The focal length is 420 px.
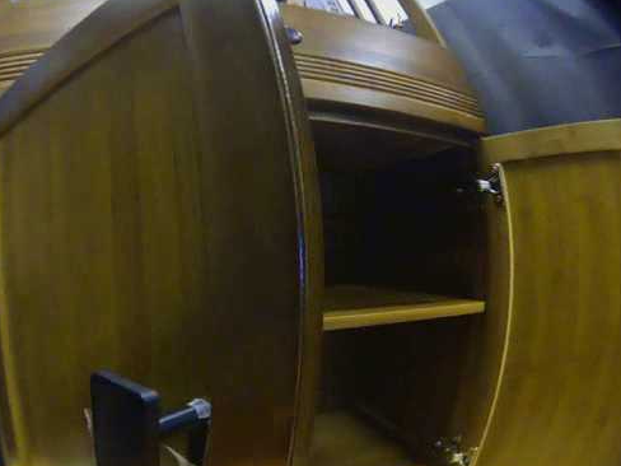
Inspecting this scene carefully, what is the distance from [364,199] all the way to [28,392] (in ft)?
2.011

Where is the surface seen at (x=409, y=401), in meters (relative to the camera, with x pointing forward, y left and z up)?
(0.572, -0.173, -0.269)

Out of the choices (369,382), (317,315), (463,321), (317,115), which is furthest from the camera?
(369,382)

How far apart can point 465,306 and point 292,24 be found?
36.2cm

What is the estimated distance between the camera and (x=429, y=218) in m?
0.564

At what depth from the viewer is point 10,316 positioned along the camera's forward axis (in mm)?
228

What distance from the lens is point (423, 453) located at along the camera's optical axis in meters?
0.513

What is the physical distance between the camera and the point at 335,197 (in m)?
0.739

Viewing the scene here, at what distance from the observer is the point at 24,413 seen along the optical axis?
0.218m

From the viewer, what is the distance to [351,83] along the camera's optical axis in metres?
0.385

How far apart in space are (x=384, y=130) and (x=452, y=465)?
462 mm

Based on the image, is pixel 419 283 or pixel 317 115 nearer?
pixel 317 115

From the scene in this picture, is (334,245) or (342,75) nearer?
(342,75)

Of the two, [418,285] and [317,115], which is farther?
[418,285]

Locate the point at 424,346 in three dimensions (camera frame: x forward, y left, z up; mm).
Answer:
(562, -176, -169)

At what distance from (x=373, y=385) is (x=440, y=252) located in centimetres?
29.3

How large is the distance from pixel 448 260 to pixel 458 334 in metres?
0.105

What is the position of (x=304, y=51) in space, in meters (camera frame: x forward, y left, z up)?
(0.369, -0.015, 0.199)

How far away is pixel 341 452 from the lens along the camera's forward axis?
550 mm

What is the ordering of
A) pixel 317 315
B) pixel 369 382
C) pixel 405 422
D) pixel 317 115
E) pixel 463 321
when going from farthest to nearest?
pixel 369 382 > pixel 405 422 > pixel 463 321 > pixel 317 115 > pixel 317 315

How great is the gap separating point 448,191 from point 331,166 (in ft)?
0.655

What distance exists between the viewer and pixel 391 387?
24.45 inches

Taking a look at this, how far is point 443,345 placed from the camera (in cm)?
52.6
